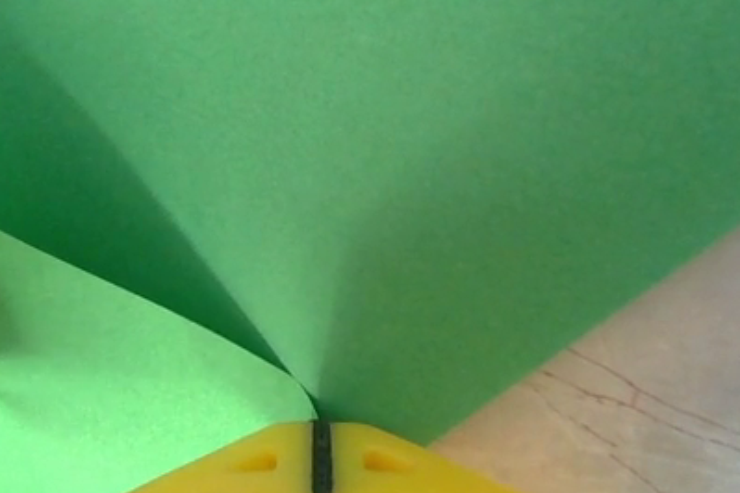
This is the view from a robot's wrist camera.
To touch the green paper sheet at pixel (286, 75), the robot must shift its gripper 0 centimetres left, 5 centimetres up and 1 centimetre forward.
